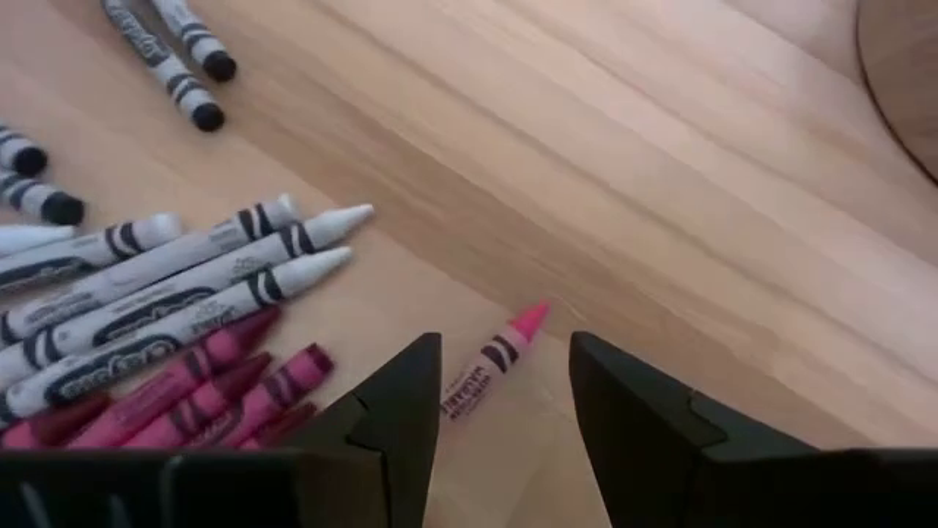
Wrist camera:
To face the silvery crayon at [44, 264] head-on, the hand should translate 4 in to the left and 1 in up.
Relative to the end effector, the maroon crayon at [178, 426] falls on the left.
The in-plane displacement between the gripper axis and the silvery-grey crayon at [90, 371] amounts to 4 in to the left and 0 in down.
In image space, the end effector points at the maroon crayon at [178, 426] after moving down.
